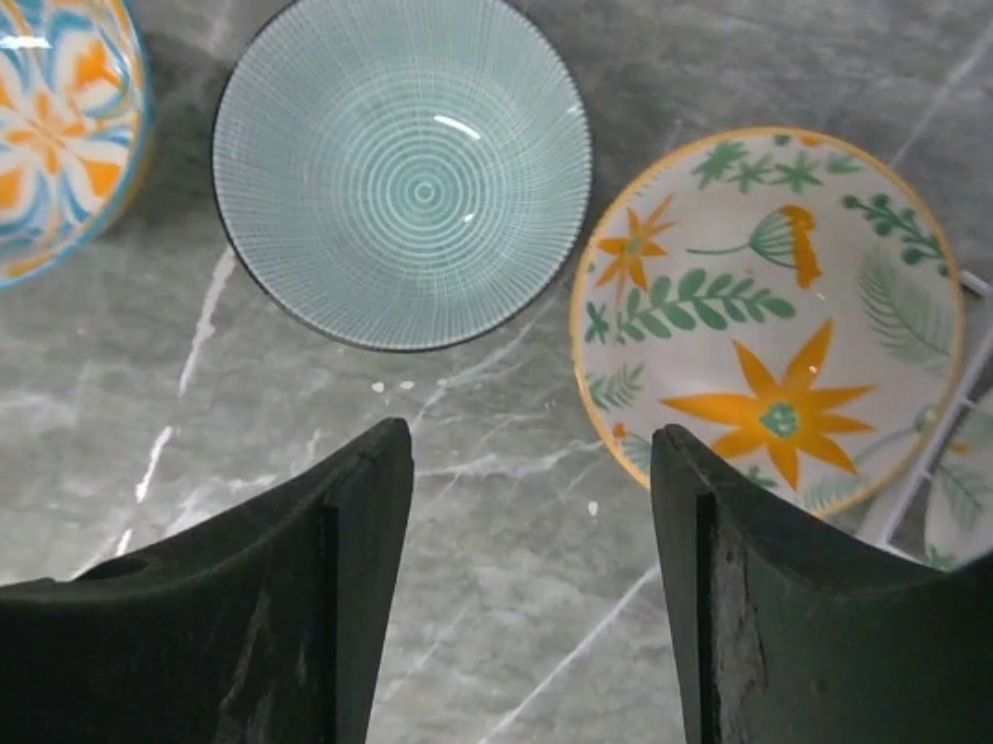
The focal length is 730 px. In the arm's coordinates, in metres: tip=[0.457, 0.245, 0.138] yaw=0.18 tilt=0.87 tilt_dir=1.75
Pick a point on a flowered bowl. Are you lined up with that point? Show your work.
Flowered bowl: pixel (49, 56)
Where the gripper would land if lowered straight down: (546, 385)
Gap right in the picture: about -0.177 m
Gap up in the picture: about 0.117 m
Picture right, in the arm's axes = (cos(yaw), sin(yaw)) = (cos(0.18), sin(0.18)) = (0.984, 0.179)
Picture up, in the arm's axes = (-sin(yaw), cos(yaw)) = (-0.179, 0.984)
Move = gap right * picture right + gap up * picture up = -0.177 * (0.984, 0.179) + 0.117 * (-0.179, 0.984) = (-0.195, 0.083) m
Goal = tip + move = (0.457, 0.245) + (-0.195, 0.083) = (0.262, 0.328) m
Length of the move = sqrt((-0.195)^2 + 0.083^2) = 0.212 m
Lined up (within 0.02 m)? 0.212 >= 0.02, so no
